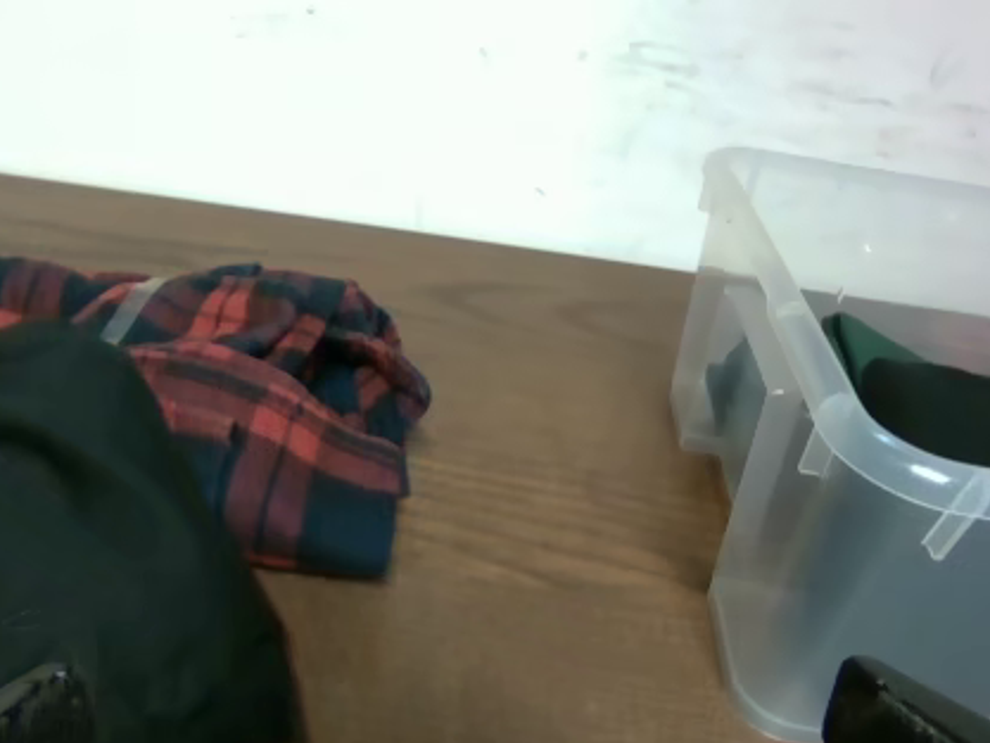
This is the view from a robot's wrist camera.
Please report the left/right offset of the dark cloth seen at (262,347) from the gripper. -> 0.079 m to the left
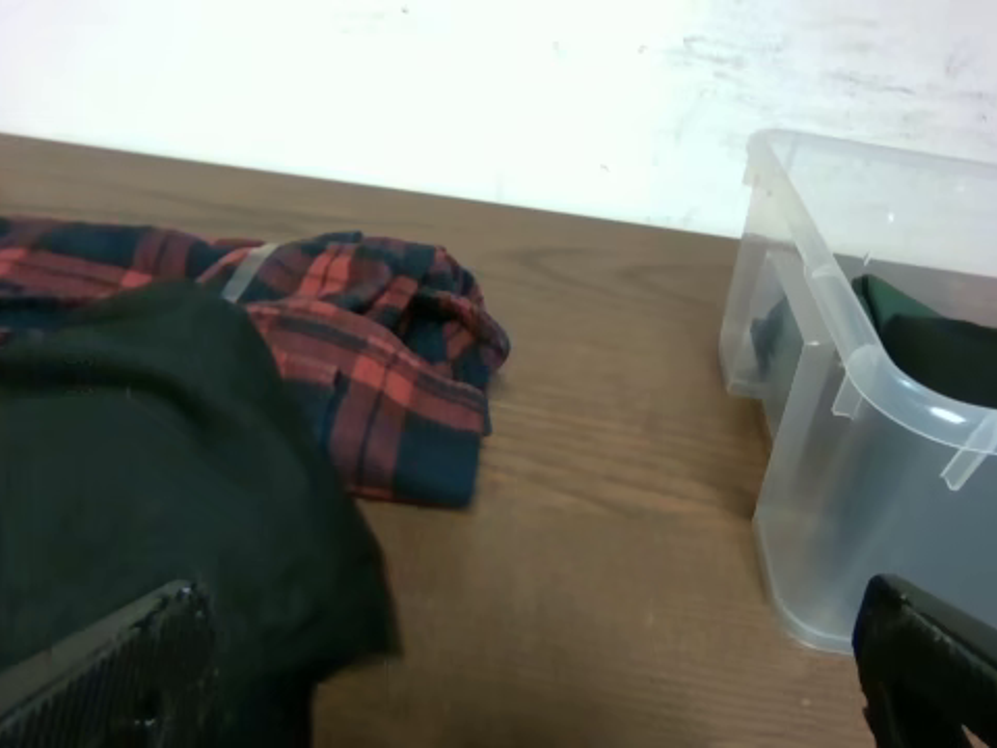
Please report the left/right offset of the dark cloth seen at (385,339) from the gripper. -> 0.063 m to the left
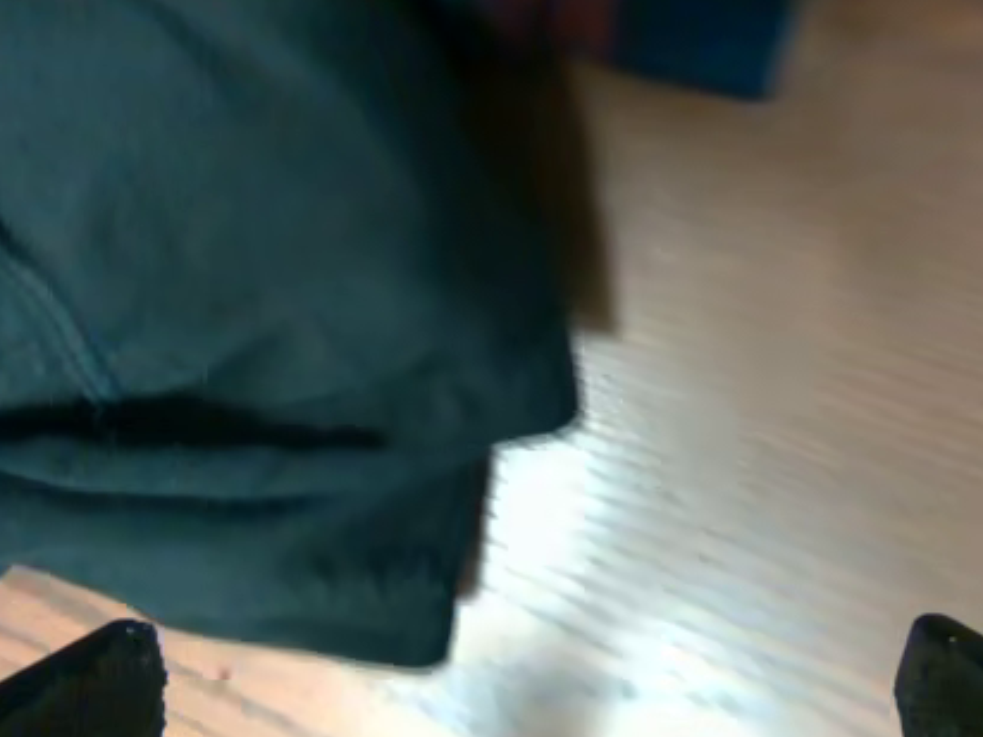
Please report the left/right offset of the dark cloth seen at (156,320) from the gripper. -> 0.082 m to the left
